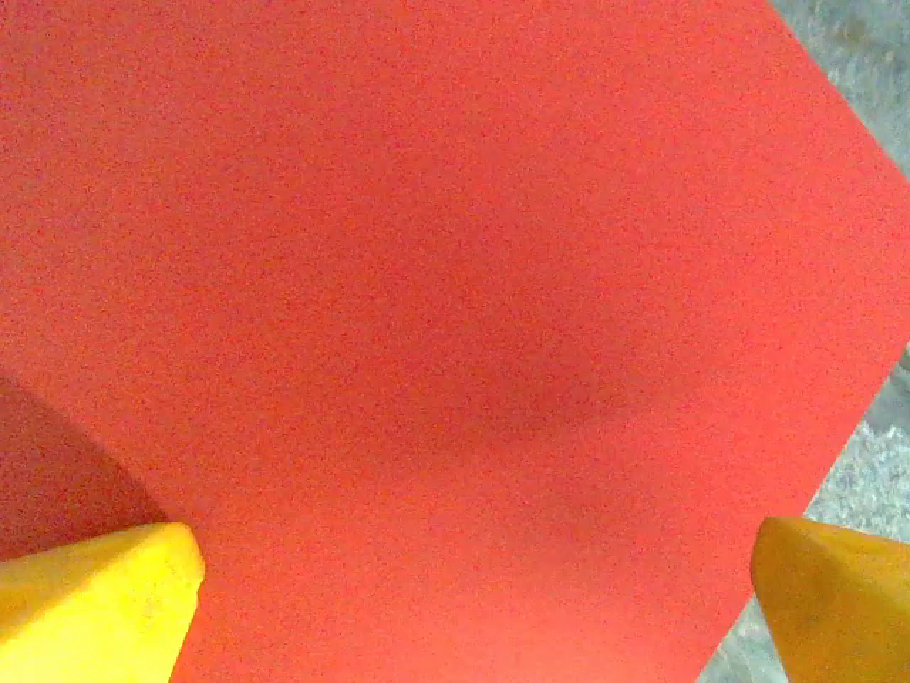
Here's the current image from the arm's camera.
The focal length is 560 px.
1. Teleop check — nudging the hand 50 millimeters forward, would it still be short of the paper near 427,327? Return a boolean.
False
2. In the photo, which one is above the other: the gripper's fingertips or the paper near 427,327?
The paper near 427,327
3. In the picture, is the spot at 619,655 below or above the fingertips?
Below
